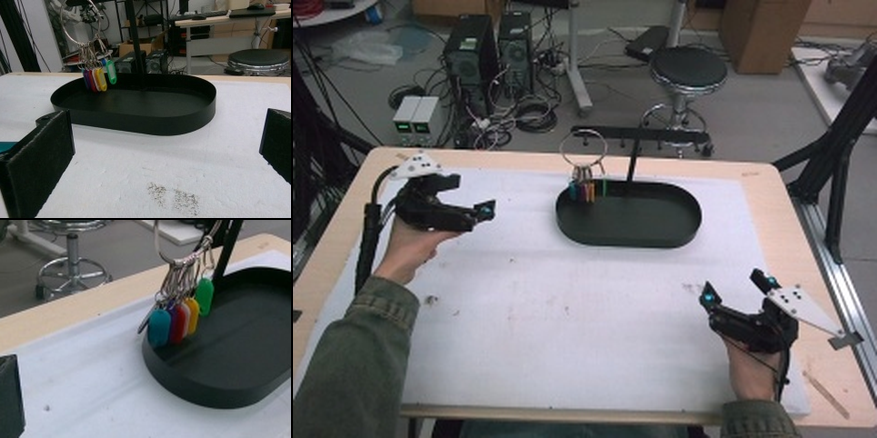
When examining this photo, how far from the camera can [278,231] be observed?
2536mm

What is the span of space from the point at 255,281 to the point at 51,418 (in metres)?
0.364

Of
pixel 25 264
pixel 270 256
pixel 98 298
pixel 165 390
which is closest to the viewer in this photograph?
pixel 165 390

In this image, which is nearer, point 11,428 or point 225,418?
point 11,428

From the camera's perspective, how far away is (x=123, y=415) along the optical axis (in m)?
0.281

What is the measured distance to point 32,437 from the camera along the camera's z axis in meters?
0.254

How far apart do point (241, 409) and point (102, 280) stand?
1.319m

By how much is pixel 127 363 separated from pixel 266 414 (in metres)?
0.147

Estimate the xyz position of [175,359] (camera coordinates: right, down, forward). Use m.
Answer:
(0.033, 0.033, 0.342)

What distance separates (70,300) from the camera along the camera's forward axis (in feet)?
1.467

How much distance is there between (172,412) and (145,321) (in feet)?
0.342

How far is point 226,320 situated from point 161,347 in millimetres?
108

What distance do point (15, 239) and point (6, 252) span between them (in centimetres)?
18.4

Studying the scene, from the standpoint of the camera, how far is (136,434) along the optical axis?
0.267m

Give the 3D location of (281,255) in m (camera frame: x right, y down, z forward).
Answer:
(0.252, -0.136, 0.596)

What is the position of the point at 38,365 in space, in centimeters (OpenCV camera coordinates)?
(-11.0, 3.7, 31.9)

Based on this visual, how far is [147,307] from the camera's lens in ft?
1.370

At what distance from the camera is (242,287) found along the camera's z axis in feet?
1.563

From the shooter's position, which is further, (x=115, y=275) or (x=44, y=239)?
(x=44, y=239)

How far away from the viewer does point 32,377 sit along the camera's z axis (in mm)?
305

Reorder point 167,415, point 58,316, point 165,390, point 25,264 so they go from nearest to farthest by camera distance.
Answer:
point 167,415 < point 165,390 < point 58,316 < point 25,264

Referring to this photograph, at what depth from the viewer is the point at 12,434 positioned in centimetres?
8.4

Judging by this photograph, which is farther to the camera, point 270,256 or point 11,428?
point 270,256
